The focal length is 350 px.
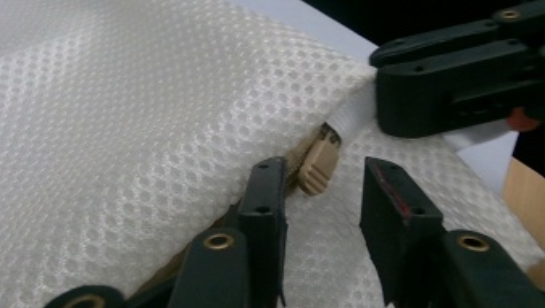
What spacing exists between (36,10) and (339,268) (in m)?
0.220

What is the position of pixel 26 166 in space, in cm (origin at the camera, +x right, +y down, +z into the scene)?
(-10.3, 0.6, 15.1)

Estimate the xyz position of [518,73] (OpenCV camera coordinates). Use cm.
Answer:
(7.1, -2.3, 9.7)

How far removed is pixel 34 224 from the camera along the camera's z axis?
0.129m

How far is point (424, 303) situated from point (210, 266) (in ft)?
0.148

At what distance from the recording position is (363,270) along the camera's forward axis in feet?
0.454

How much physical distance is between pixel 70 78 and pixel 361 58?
22.4cm

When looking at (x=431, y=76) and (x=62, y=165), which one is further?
(x=62, y=165)

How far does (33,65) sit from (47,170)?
0.224ft

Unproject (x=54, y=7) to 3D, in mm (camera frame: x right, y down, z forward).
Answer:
(-126, -85, 212)

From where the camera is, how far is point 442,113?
0.105 meters

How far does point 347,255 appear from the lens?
5.44 inches

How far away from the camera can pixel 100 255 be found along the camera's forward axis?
9.7 cm

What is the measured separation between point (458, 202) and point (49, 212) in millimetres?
151

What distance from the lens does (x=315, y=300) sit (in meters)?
0.132

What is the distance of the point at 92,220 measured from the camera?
0.103 m

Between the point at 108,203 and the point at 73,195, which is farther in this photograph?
the point at 73,195

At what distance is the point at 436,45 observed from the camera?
111 millimetres

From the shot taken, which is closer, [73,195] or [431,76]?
[431,76]

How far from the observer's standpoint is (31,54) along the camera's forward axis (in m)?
0.189

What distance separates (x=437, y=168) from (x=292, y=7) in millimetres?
263
